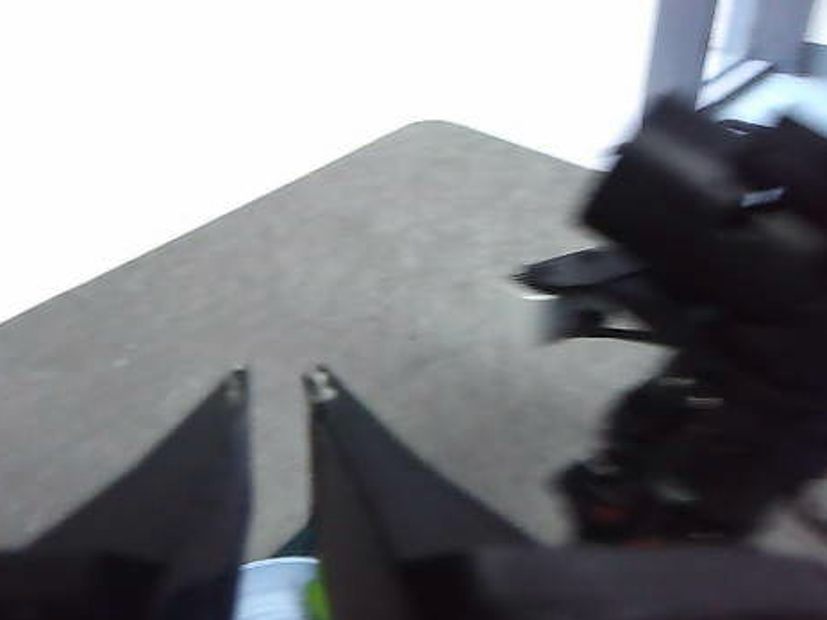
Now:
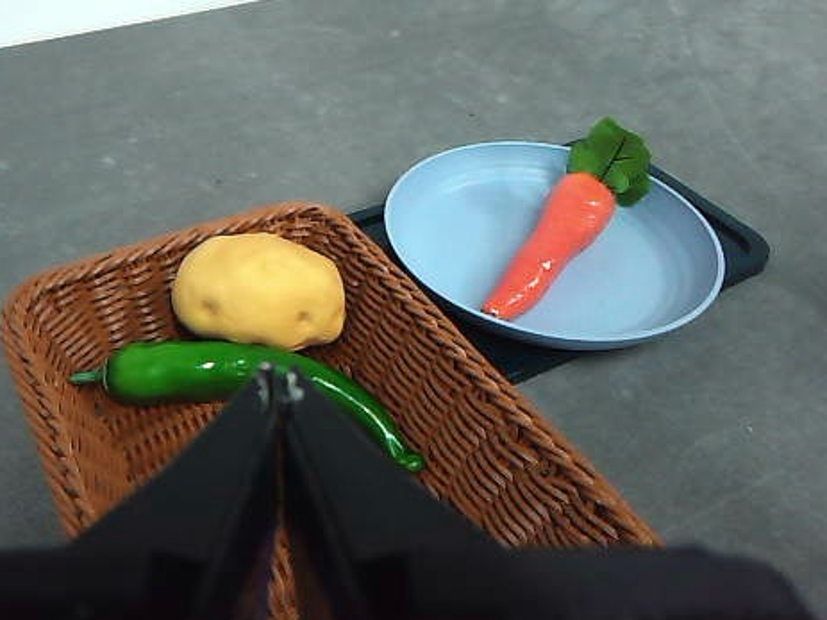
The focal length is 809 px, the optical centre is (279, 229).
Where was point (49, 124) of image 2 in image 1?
out of view
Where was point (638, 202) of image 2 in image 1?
hidden
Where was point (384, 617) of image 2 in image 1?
on the gripper
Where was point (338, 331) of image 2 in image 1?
out of view
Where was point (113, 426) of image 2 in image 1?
out of view
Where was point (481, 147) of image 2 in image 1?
hidden
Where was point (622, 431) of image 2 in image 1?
out of view
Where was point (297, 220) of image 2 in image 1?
out of view
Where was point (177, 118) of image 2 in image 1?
out of view
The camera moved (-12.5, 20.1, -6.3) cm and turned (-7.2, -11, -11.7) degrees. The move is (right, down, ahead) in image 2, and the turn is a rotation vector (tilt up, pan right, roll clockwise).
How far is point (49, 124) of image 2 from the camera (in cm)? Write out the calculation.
Match in image 1: out of view, so can't triangulate
Depth ≈ 66.4 cm
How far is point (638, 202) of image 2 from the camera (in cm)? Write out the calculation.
Match in image 1: hidden, so can't triangulate
Depth ≈ 55.7 cm
